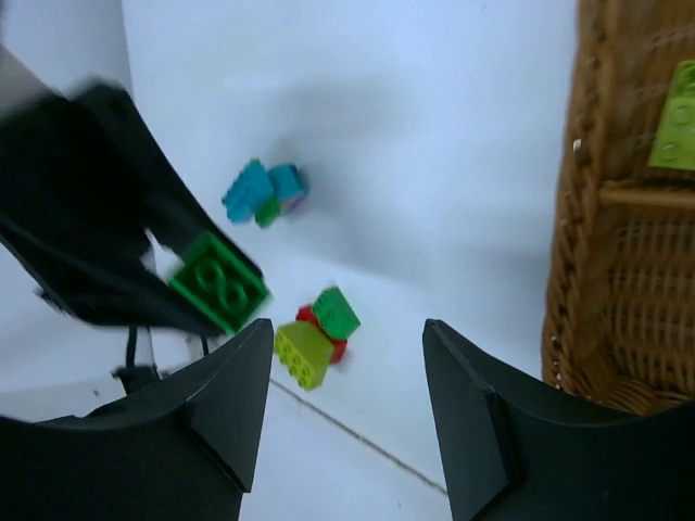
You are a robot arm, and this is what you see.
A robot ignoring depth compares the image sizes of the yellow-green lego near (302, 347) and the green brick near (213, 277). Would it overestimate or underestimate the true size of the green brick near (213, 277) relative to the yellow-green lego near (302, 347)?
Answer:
overestimate
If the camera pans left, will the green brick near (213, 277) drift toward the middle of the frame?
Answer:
yes
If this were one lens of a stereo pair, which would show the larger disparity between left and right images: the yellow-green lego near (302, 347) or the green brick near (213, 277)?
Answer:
the green brick
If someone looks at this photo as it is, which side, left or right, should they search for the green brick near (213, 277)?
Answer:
left
